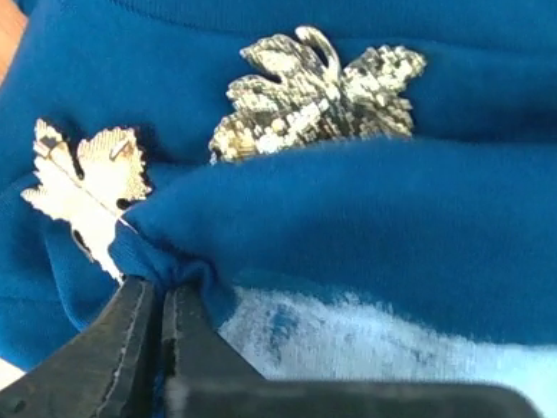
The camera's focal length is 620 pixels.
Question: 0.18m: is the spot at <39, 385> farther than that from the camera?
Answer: no

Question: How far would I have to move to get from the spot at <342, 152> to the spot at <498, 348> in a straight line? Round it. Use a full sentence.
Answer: The estimated distance from the spot at <498, 348> to the spot at <342, 152> is 0.05m.

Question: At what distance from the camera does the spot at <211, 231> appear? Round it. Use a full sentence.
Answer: The range from the camera to the spot at <211, 231> is 0.13m.

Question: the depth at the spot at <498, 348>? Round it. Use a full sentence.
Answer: The range from the camera to the spot at <498, 348> is 0.12m.

